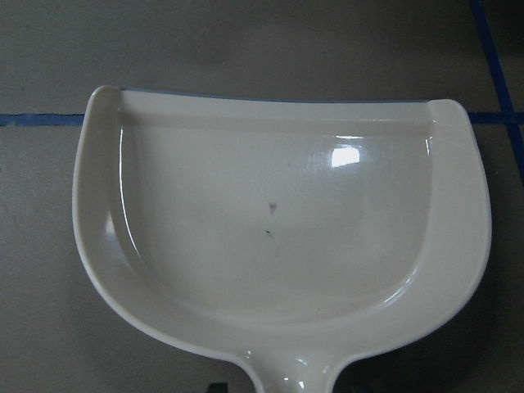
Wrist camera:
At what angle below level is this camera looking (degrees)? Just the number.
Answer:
70
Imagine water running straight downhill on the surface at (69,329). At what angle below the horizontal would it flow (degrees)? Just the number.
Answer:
0
